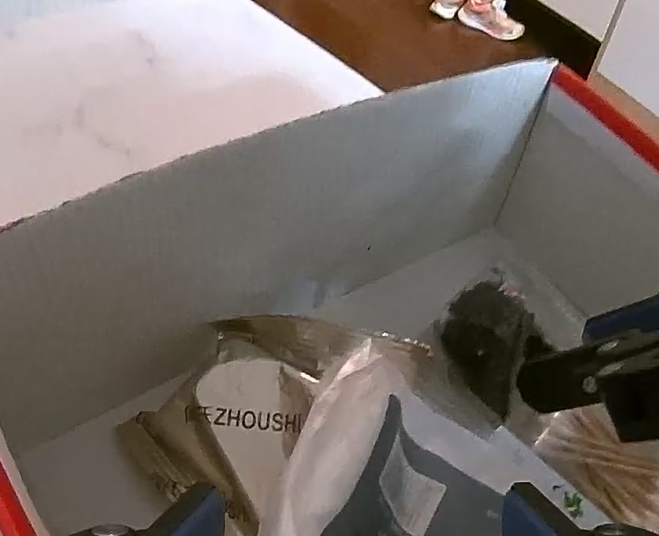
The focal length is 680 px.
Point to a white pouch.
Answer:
[345, 529]

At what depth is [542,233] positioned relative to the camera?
1.075 feet

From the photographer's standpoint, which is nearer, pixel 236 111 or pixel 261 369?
pixel 261 369

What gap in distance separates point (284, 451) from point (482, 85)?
168mm

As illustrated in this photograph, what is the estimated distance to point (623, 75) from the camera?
1786mm

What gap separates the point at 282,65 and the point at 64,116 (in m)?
0.15

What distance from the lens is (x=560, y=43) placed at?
1987 millimetres

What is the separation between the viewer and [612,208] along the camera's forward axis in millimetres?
286

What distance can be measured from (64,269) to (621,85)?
6.317 ft

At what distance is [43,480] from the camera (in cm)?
22.9

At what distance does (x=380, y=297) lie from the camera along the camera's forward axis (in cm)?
31.6

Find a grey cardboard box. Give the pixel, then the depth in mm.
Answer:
[190, 237], 227 mm

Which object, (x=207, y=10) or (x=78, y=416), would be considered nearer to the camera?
(x=78, y=416)

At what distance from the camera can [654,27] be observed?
1.64 metres

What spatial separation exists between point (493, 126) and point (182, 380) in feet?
0.57

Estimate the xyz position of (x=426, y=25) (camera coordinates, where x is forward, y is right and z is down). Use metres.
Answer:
(2.080, 0.301, -0.786)

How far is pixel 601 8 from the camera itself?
1765 mm

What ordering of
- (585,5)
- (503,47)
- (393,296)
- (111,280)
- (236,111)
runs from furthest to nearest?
(503,47)
(585,5)
(236,111)
(393,296)
(111,280)

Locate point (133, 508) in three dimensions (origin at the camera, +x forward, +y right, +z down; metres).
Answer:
(0.229, -0.072, 0.086)
